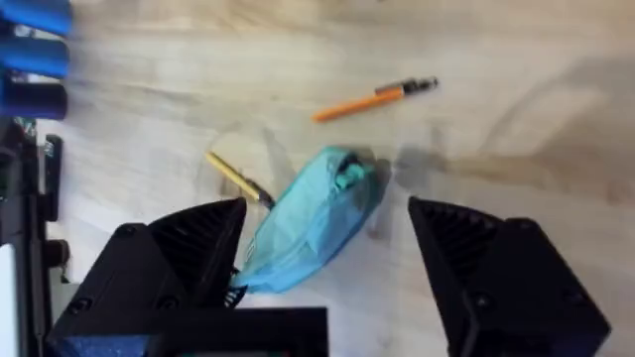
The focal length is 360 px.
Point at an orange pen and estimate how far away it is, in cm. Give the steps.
Position in the image: (393, 92)
Edge pixels: (311, 117), (436, 79)
Size in the image = sqrt((436 - 311)^2 + (117 - 79)^2) = 131 px
Physical size: about 14.3 cm
Distance from the camera = focal length * physical size / size in the image = 360 * 14.3 / 131 = 39.3 cm
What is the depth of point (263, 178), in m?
0.480
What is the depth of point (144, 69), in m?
0.584
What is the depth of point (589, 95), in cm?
29.8
